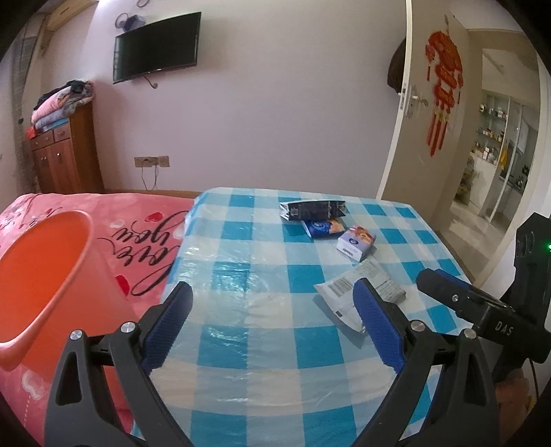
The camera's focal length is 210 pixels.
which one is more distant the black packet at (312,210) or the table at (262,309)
the black packet

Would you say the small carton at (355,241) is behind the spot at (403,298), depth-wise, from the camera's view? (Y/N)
Y

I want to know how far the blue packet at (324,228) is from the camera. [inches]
approx. 15.6 inches

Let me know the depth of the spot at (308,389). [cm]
approx. 17.4 centimeters

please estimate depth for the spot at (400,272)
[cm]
approx. 32.8 centimeters

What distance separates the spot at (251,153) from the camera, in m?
approx. 1.437 meters

